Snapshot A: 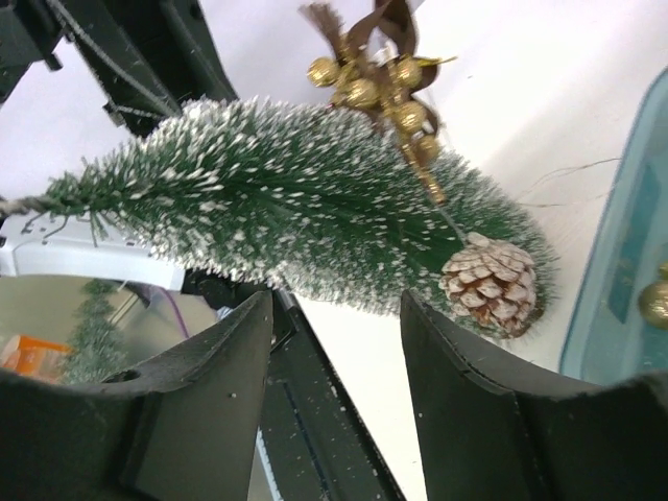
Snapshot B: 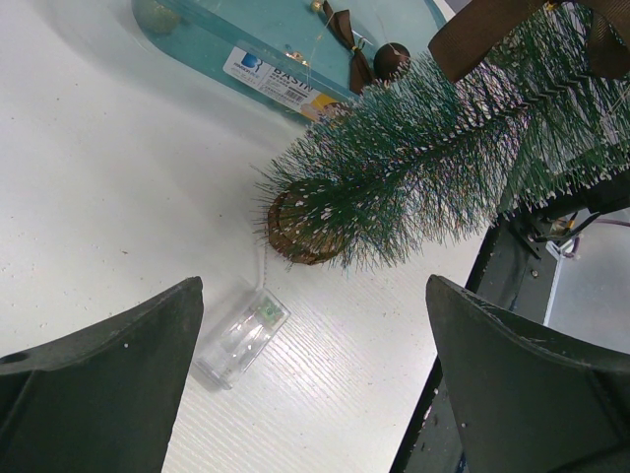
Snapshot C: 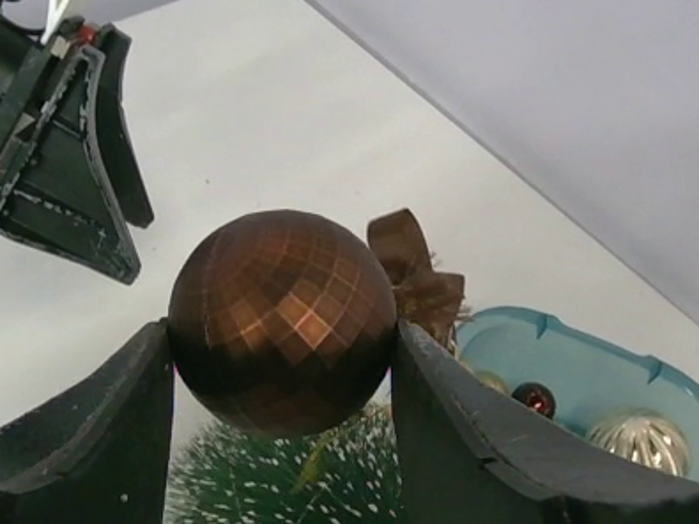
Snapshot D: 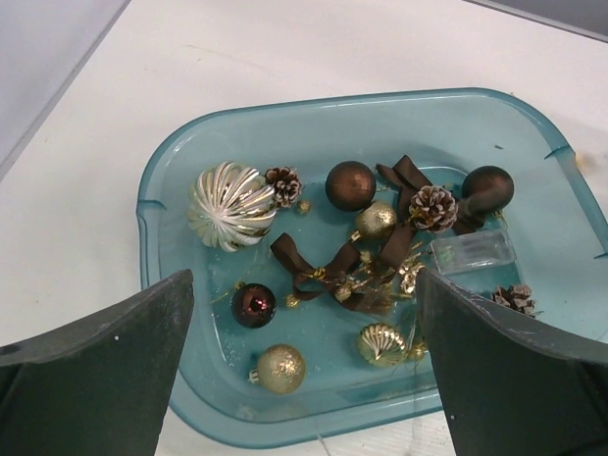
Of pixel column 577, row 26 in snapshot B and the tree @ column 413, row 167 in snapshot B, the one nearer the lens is pixel column 577, row 26 in snapshot B.
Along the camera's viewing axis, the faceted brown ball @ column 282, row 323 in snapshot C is 5 in out.
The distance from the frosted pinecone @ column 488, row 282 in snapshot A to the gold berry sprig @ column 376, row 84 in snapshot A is 5 in.
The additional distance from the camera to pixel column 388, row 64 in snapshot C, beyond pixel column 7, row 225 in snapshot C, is 21 in.
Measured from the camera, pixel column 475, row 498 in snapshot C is 3 in away.
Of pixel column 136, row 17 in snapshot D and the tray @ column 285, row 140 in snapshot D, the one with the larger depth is pixel column 136, row 17 in snapshot D.
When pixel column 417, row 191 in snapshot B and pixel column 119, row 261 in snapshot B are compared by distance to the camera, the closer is pixel column 417, row 191 in snapshot B.
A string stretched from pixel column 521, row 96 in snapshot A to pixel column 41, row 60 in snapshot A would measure 20 in.
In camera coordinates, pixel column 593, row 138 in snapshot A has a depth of 17 in.
